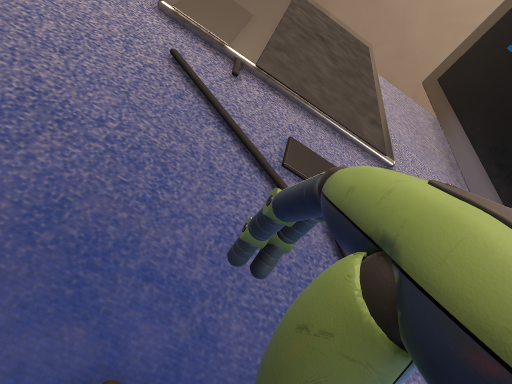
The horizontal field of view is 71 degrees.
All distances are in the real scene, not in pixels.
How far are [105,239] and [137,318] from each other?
0.07 metres

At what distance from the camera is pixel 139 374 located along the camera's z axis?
24.5 cm

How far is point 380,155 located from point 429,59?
7.728 feet

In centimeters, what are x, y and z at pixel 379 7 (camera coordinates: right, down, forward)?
(85.3, -127.5, 246.0)

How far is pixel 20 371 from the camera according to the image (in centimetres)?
21.2

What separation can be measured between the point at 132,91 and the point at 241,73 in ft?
0.79

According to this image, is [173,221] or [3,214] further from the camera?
[173,221]

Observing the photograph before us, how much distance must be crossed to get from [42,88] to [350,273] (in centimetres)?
38.4

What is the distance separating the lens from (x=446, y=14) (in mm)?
2410

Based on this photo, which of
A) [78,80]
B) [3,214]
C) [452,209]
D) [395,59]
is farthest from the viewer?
[395,59]

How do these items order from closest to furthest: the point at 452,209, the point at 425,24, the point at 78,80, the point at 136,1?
1. the point at 452,209
2. the point at 78,80
3. the point at 136,1
4. the point at 425,24

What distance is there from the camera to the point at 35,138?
317 mm

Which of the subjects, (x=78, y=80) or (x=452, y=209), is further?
(x=78, y=80)

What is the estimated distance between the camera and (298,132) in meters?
0.59

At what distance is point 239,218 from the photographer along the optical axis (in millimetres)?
391

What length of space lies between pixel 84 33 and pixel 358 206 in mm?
477

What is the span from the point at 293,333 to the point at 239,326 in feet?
0.79

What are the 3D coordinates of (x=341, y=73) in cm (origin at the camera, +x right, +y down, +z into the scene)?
(20.4, -28.3, 85.0)

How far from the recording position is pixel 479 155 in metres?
0.84

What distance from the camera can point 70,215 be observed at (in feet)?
0.95

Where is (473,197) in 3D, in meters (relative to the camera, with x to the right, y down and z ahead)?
(0.049, 0.001, 0.081)

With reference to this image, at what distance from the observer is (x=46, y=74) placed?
1.222 ft
